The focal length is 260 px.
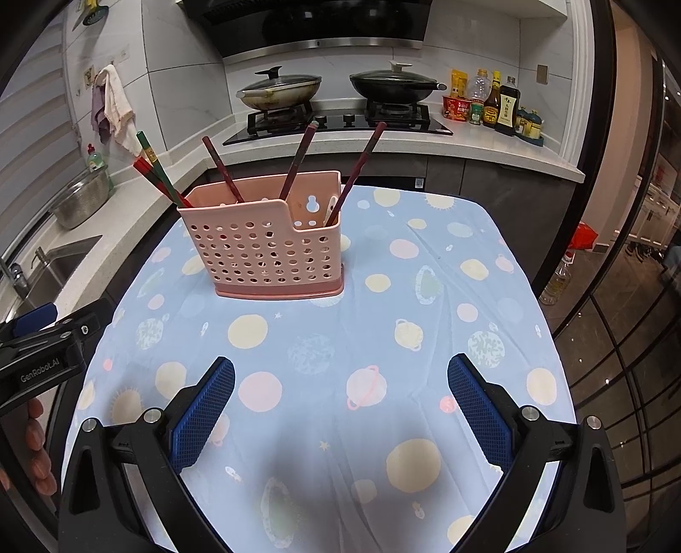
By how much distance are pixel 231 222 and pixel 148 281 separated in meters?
0.258

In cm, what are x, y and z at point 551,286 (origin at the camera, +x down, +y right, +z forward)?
(0.3, 113.3, 110.0)

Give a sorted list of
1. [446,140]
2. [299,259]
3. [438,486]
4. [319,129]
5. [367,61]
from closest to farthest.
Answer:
[438,486]
[299,259]
[446,140]
[319,129]
[367,61]

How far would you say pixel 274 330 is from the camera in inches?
12.00

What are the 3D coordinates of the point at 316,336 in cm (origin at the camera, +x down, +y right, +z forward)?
(5.8, -3.0, 29.8)

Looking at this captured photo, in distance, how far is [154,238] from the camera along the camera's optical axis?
19.20 inches

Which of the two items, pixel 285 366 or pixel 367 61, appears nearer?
pixel 285 366

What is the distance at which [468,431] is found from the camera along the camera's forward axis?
0.693 ft

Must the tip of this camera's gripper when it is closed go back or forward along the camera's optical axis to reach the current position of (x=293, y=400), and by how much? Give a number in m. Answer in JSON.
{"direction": "forward", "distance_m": 0.117}

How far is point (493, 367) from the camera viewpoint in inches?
10.08

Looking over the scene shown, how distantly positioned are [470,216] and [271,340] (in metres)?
0.421

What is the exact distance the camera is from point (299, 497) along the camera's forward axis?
178mm

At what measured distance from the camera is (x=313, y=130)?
188 mm

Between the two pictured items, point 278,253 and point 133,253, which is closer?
point 278,253

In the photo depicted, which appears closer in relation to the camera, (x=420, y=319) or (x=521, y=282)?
(x=420, y=319)

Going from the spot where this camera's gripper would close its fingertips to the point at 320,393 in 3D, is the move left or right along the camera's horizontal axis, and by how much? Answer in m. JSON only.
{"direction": "left", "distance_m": 0.023}

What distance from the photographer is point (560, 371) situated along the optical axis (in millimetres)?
238

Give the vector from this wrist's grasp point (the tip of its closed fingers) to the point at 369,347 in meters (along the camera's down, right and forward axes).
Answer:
(0.031, 0.029, 0.157)

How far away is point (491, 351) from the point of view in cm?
27.0

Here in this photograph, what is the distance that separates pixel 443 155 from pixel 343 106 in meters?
0.635

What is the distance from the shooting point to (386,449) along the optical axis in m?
0.209

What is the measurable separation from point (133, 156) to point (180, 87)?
29.4cm

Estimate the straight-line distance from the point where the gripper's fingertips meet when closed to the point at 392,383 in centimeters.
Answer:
15.0

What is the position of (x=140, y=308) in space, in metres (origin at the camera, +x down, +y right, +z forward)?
(0.036, -0.320, 0.329)

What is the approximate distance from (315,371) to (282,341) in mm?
55

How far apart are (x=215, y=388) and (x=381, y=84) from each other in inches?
36.64

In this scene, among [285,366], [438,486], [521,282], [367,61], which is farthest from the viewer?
[367,61]
